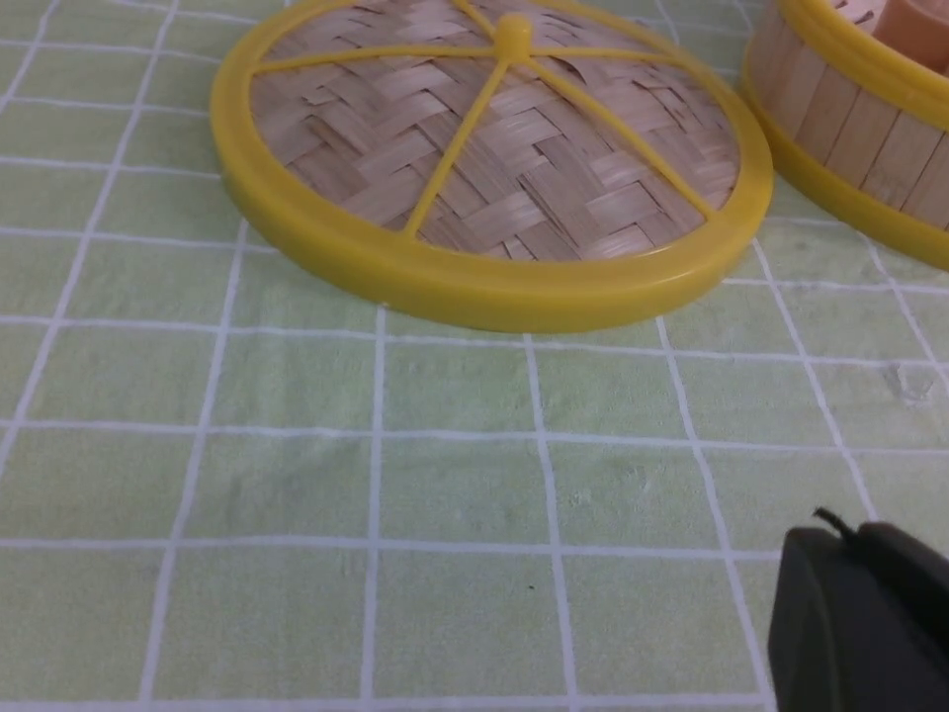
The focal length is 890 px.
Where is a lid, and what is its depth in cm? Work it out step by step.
Position in the image: (510, 132)
Edge pixels: (258, 131), (732, 131)
Size in pixels = 732 - 258 = 474 px
Physical size ≈ 18.4 cm
Depth = focal length · physical size / size in pixels = 890 · 18.4 / 474 = 34.5 cm
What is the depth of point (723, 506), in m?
0.253
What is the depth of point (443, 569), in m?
0.223
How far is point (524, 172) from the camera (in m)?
0.306
